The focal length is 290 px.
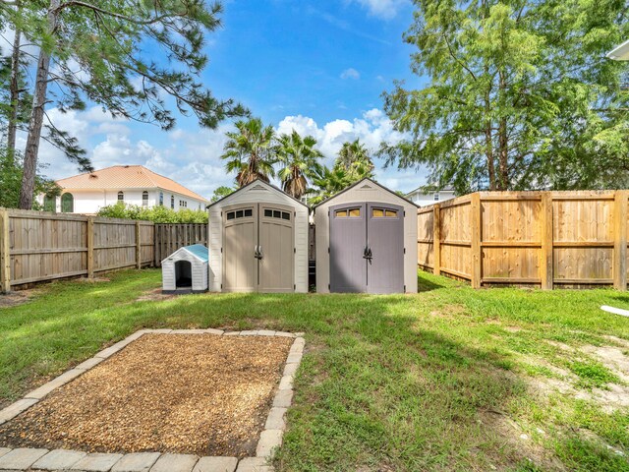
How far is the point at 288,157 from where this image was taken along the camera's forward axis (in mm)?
15305

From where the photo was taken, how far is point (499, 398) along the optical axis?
2348 millimetres

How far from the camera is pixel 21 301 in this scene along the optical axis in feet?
19.5

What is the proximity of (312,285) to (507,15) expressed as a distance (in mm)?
8506

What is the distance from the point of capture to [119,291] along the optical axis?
6.84m

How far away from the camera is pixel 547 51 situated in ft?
27.7

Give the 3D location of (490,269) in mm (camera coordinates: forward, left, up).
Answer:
(6828, -4160, -800)

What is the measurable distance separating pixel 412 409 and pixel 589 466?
3.29ft

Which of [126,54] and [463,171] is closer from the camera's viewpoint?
[126,54]

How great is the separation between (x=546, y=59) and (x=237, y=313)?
11.3 meters

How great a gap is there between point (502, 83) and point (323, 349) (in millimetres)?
9177

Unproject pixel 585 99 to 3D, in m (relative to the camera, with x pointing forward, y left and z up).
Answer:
(8.30, -7.77, 3.90)

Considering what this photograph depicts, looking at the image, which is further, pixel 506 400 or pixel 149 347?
pixel 149 347

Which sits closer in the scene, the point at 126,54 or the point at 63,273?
the point at 126,54

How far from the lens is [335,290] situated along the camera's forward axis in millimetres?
6609

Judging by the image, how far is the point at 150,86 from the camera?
7.02 m

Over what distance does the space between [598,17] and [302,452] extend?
12.9 metres

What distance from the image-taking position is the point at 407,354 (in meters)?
3.13

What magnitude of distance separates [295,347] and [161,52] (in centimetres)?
726

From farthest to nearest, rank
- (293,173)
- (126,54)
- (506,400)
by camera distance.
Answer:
(293,173)
(126,54)
(506,400)

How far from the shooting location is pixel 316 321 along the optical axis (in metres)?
4.34

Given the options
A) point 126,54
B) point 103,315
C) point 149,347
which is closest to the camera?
point 149,347

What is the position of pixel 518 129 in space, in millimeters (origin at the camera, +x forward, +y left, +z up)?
(8828, -6217, 3251)
